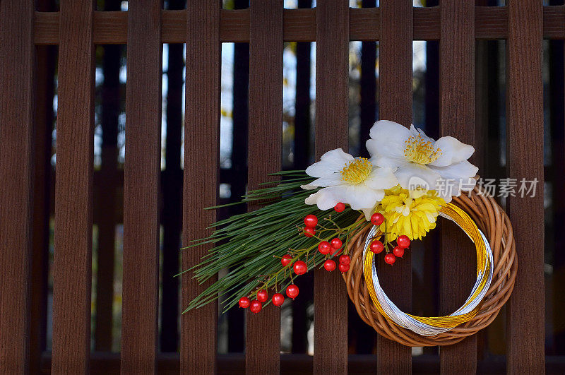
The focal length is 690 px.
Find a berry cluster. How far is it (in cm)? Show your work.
Pixel: (303, 265)
Edges: (251, 310), (344, 208)
Size in the image = √((344 - 251)² + (310 - 208)²) = 138 px
True size ≈ 11.6 cm
Distance = focal length · true size / size in the image = 690 · 11.6 / 138 = 58.0 cm
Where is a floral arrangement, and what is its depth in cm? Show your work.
Pixel: (332, 215)
Edges: (186, 308), (470, 145)
Size in the image = √((470 - 186)² + (308 - 145)²) = 327 px
True size ≈ 27.9 cm
Distance = focal length · true size / size in the image = 690 · 27.9 / 327 = 58.9 cm
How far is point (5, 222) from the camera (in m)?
0.644
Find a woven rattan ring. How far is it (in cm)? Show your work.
Pixel: (491, 299)
Edges: (361, 317), (514, 242)
Size in the image = √((514 - 361)² + (317 - 242)²) = 170 px
True size ≈ 14.6 cm
Distance = focal length · true size / size in the image = 690 · 14.6 / 170 = 59.3 cm
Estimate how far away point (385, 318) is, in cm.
60.5
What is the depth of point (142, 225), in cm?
63.7
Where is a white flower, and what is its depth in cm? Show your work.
Pixel: (423, 158)
Edges: (371, 137), (475, 181)
Size in the image = √((475 - 371)² + (181 - 137)²) = 113 px
True size ≈ 9.5 cm
Distance = focal length · true size / size in the image = 690 · 9.5 / 113 = 58.0 cm
